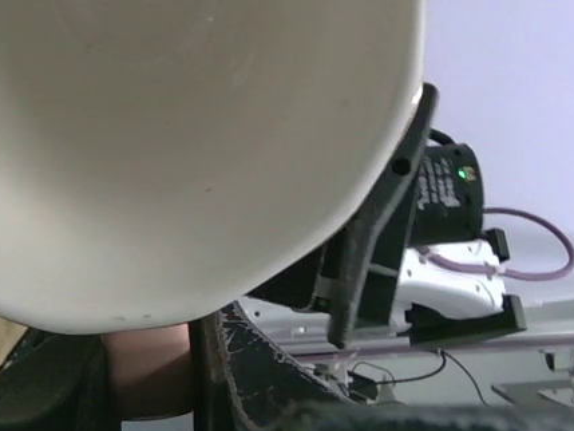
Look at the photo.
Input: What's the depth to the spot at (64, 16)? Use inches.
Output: 4.0 inches
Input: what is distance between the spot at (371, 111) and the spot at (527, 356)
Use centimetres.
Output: 95.2 centimetres
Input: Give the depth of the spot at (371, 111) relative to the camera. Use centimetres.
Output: 8.7 centimetres
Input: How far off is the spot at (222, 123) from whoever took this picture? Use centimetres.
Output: 10.1 centimetres
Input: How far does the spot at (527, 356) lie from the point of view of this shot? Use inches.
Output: 37.1 inches
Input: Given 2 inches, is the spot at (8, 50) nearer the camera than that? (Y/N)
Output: N
